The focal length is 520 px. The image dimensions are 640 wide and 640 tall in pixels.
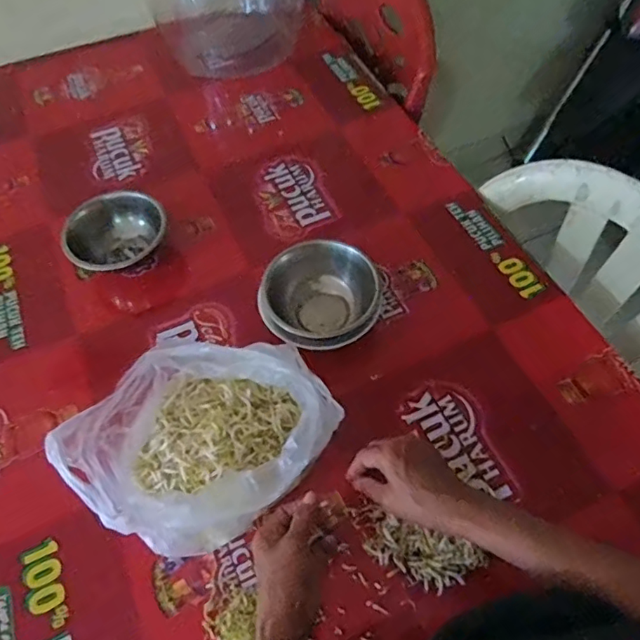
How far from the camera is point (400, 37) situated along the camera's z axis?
0.987 meters

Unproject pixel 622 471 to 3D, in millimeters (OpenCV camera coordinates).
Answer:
(320, 161, 547)

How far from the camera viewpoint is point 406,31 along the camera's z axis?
3.187 ft

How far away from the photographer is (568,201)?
711 millimetres

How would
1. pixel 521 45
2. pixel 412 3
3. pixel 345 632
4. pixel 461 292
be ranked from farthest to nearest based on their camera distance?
pixel 521 45
pixel 412 3
pixel 461 292
pixel 345 632

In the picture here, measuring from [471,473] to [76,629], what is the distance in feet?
1.363

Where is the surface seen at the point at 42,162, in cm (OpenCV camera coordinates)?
(-46.5, -26.4, 86.4)

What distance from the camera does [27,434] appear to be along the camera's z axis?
23.18 inches

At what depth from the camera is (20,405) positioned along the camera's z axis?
0.608m

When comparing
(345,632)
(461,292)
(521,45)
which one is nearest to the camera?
(345,632)

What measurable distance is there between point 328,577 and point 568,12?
5.809ft

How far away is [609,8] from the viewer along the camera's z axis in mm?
1479

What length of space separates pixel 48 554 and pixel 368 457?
1.122 ft

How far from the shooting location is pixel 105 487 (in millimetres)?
459

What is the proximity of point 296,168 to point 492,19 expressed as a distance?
1.355 metres

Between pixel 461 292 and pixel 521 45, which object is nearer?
pixel 461 292

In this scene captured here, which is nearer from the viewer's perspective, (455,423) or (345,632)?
(345,632)

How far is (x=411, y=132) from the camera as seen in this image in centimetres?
84.5

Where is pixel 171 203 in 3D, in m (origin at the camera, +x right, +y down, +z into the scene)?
(-0.224, -0.175, 0.778)

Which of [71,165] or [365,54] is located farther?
[365,54]

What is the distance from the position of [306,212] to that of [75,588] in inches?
21.29

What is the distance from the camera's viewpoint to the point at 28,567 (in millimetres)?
515

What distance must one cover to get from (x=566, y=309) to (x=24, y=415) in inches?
26.50
